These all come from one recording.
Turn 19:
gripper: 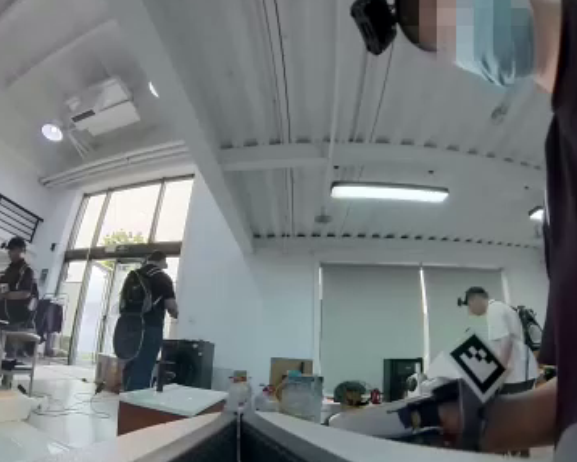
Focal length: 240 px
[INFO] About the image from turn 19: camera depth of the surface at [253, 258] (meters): 4.01
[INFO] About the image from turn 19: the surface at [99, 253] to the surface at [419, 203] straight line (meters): 6.05
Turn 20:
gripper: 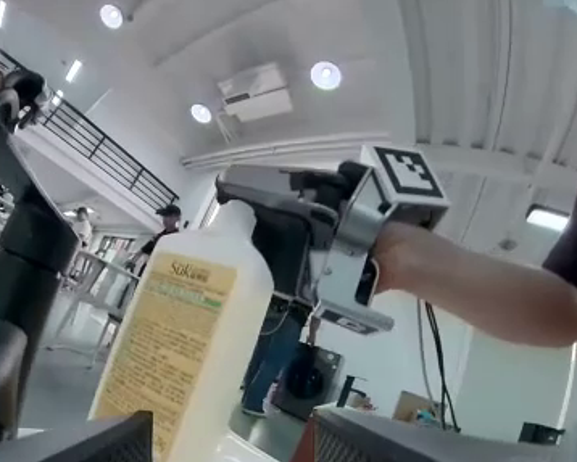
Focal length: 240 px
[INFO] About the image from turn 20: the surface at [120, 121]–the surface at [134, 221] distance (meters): 2.64
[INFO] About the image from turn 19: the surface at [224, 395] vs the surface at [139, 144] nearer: surface at [224, 395]
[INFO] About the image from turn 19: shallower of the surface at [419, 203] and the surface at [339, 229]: surface at [419, 203]
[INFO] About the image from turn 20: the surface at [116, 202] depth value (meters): 4.95
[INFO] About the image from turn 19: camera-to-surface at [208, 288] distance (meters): 3.75
